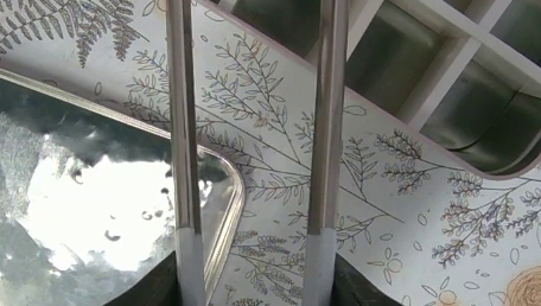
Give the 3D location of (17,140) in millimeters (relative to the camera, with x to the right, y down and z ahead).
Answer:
(-126, -6, 253)

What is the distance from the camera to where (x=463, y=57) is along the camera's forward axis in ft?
0.657

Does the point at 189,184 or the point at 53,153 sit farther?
the point at 53,153

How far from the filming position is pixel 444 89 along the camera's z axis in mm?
203

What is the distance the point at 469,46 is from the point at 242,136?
0.111 metres

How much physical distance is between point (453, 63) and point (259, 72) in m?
0.090

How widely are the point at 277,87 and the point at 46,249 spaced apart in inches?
5.83

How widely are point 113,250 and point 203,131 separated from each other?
3.18 inches

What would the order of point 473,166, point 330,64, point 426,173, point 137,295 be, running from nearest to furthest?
point 137,295, point 330,64, point 473,166, point 426,173

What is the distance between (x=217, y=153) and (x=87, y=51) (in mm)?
78

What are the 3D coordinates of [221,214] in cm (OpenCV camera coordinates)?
(-2.6, 3.2, 26.4)

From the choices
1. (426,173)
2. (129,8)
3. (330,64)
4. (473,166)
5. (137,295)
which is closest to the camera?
(137,295)

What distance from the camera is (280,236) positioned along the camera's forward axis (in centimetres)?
27.0

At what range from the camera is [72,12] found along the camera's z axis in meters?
0.242

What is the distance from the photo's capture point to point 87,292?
0.892ft

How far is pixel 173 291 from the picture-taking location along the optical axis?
4.28 inches

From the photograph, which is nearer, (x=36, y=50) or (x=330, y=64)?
(x=330, y=64)

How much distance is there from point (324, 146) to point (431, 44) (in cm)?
14.5

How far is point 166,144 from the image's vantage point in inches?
10.03

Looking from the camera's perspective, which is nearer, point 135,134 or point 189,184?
point 189,184

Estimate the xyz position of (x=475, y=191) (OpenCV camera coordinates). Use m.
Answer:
(0.106, 0.020, 0.266)

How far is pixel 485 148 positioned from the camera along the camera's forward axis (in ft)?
0.792

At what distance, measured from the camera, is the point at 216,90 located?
0.252 m
